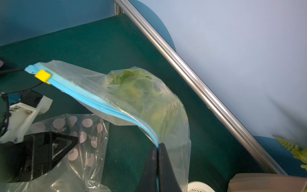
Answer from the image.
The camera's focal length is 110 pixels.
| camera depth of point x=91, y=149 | 29.1 cm |
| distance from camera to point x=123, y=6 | 45.9 cm |
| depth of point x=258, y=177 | 30.1 cm |
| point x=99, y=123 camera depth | 32.1 cm |
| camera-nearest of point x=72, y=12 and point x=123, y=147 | Point x=123, y=147 |
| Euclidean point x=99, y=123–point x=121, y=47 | 30.1 cm |
